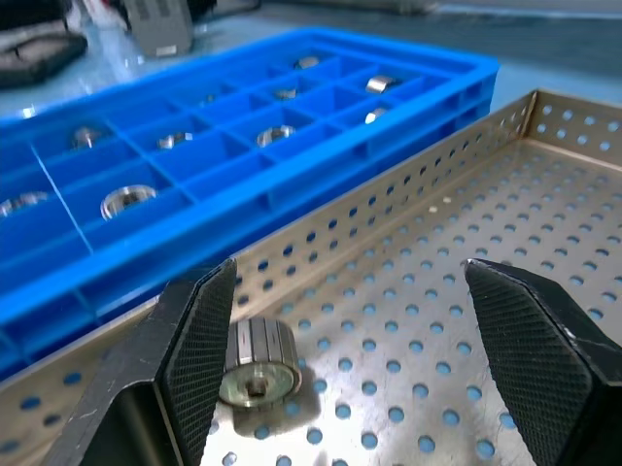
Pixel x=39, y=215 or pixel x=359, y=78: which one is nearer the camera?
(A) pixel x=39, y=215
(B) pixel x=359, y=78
A
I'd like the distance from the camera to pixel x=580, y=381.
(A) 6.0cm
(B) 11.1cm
A
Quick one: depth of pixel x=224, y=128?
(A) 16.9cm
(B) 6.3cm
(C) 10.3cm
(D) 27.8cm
D
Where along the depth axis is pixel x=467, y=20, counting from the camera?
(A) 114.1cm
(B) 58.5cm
B
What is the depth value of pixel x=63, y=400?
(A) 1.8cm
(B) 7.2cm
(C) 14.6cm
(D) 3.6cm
C
